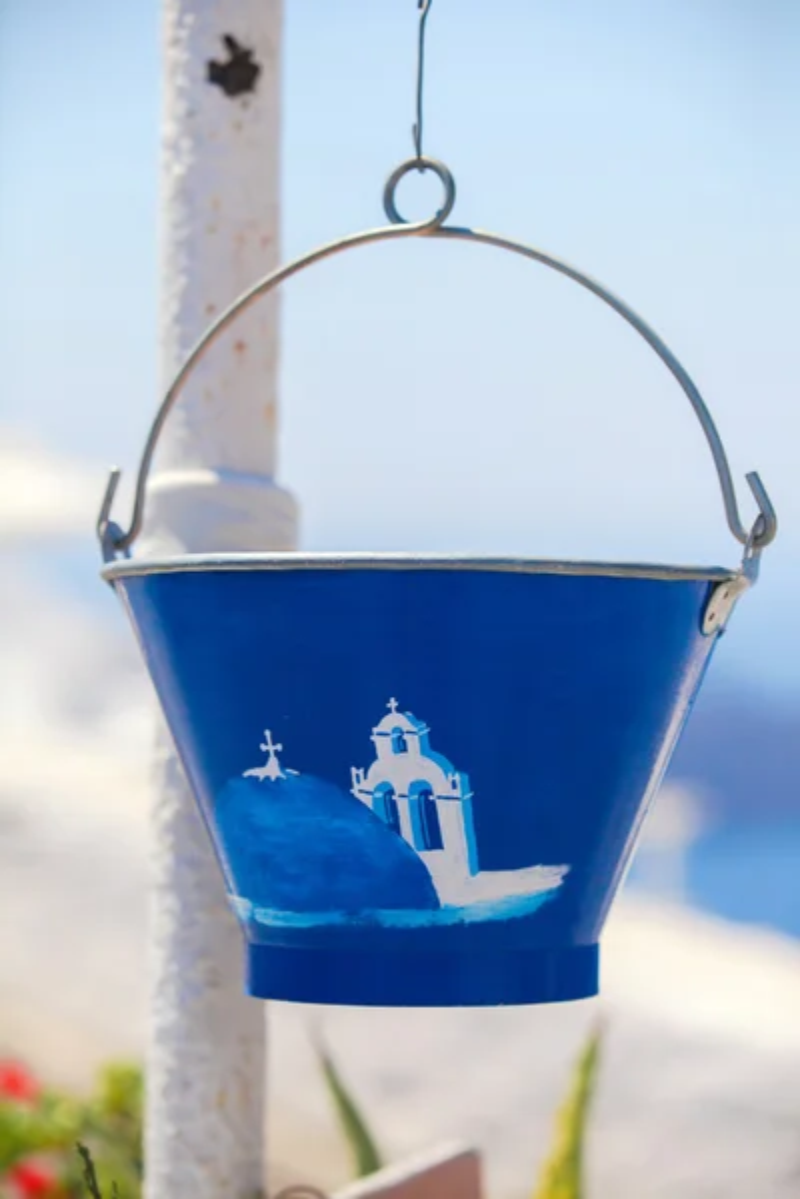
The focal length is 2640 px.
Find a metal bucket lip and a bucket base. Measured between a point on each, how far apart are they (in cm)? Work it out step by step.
Metal bucket lip: pixel (403, 564), depth ≈ 105.1 cm
Bucket base: pixel (423, 976), depth ≈ 108.7 cm
Offset in the image plane ≈ 16.9 cm
Depth offset = 108.7 - 105.1 = 3.6 cm
Total distance = √(offset in the image plane² + depth offset²) = √(16.9² + 3.6²) = 17.3 cm
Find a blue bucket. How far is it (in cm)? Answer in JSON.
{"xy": [423, 730], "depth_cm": 106.9}
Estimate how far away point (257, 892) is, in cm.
111.4
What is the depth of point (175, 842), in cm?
143.9
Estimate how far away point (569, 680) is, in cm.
108.4
